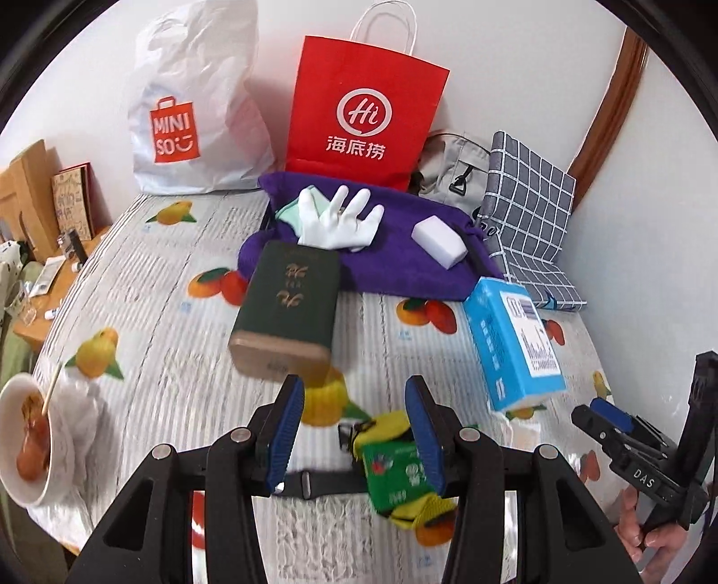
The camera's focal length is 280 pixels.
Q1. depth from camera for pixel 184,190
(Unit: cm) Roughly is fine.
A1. around 36 cm

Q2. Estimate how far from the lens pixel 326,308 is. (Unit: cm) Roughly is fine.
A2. around 23 cm

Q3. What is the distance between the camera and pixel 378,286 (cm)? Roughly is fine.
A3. around 32 cm

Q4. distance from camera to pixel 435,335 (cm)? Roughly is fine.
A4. around 32 cm

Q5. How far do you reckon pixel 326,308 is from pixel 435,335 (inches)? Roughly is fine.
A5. around 6 in

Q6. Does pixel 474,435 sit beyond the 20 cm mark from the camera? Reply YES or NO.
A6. NO

